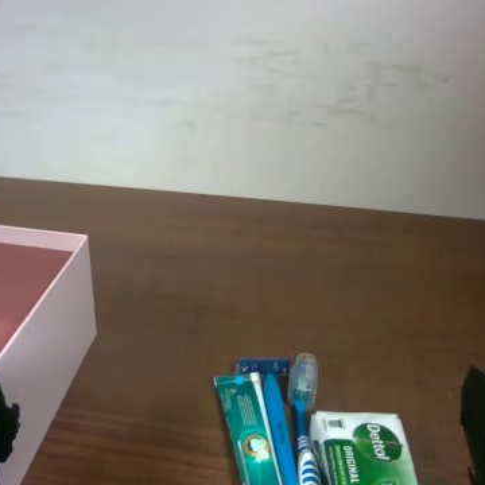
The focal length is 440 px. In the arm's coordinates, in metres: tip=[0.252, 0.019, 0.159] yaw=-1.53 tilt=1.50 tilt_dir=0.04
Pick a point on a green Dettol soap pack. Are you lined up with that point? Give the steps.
Green Dettol soap pack: pixel (359, 438)
Going straight down, the gripper lands: below the image
Offset right in the image ~ 0.092 m
Offset up in the image ~ 0.099 m
Image right, in the arm's axes = (cos(yaw), sin(yaw)) = (cos(-1.53), sin(-1.53)) = (0.041, -0.999)
Image up, in the arm's axes = (-sin(yaw), cos(yaw)) = (0.999, 0.041)
Move = offset right * image right + offset up * image up = 0.092 * (0.041, -0.999) + 0.099 * (0.999, 0.041) = (0.103, -0.088) m
New position = tip + move = (0.252, 0.019) + (0.103, -0.088) = (0.355, -0.069) m
Distance to move = sqrt(0.103**2 + (-0.088)**2) = 0.135 m
Lined up (within 0.02 m)? 0.135 >= 0.02, so no
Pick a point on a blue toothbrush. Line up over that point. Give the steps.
Blue toothbrush: pixel (305, 371)
Going straight down, the gripper lands: below the image
Offset right in the image ~ 0.072 m
Offset up in the image ~ 0.159 m
Image right, in the arm's axes = (cos(yaw), sin(yaw)) = (cos(-1.53), sin(-1.53)) = (0.041, -0.999)
Image up, in the arm's axes = (-sin(yaw), cos(yaw)) = (0.999, 0.041)
Move = offset right * image right + offset up * image up = 0.072 * (0.041, -0.999) + 0.159 * (0.999, 0.041) = (0.162, -0.065) m
New position = tip + move = (0.252, 0.019) + (0.162, -0.065) = (0.414, -0.046) m
Distance to move = sqrt(0.162**2 + (-0.065)**2) = 0.175 m
Lined up before moving (within 0.02 m)? 0.175 >= 0.02, so no
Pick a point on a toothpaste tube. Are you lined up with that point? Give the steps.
Toothpaste tube: pixel (239, 388)
Going straight down, the gripper lands: below the image
Offset right in the image ~ 0.026 m
Offset up in the image ~ 0.152 m
Image right, in the arm's axes = (cos(yaw), sin(yaw)) = (cos(-1.53), sin(-1.53)) = (0.041, -0.999)
Image up, in the arm's axes = (-sin(yaw), cos(yaw)) = (0.999, 0.041)
Move = offset right * image right + offset up * image up = 0.026 * (0.041, -0.999) + 0.152 * (0.999, 0.041) = (0.153, -0.020) m
New position = tip + move = (0.252, 0.019) + (0.153, -0.020) = (0.405, -0.001) m
Distance to move = sqrt(0.153**2 + (-0.020)**2) = 0.154 m
Lined up (within 0.02 m)? 0.154 >= 0.02, so no
